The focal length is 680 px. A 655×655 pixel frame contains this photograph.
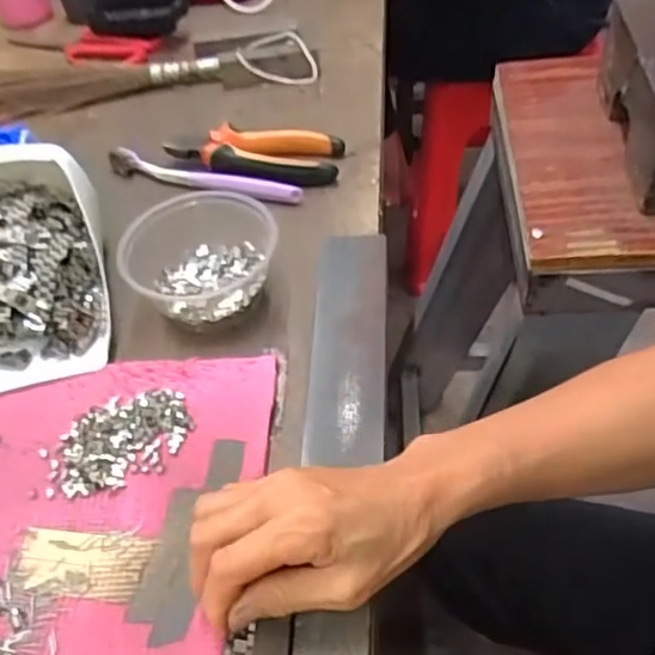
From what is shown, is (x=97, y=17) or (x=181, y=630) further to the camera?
(x=97, y=17)

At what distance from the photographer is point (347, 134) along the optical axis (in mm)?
621

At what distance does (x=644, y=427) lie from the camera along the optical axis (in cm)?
35.2

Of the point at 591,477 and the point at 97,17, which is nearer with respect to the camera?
the point at 591,477

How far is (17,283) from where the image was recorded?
464mm

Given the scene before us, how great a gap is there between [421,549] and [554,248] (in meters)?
0.32

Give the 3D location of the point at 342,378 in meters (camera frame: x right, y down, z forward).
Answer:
(0.009, 0.034, 0.436)

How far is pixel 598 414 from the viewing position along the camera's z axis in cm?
35.2

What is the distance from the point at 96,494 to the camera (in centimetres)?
38.7

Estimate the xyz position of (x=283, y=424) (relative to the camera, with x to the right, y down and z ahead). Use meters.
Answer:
(-0.028, 0.063, 0.422)

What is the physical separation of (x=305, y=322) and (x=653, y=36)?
0.38 m

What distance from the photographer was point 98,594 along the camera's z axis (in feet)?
1.14

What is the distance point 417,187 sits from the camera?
1434mm

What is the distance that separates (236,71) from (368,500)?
0.51 metres

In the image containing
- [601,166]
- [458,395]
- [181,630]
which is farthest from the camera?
[458,395]

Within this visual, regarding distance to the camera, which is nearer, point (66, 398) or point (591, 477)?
point (591, 477)

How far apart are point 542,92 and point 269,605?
1.946ft

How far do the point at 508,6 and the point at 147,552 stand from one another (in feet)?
3.46

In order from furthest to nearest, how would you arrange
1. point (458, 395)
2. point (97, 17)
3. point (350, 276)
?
point (458, 395), point (97, 17), point (350, 276)

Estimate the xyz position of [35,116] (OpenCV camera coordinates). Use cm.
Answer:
(-28.5, -20.0, 69.7)

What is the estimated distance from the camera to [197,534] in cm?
31.2

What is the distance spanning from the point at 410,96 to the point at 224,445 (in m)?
1.35

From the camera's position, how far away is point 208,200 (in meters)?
0.50
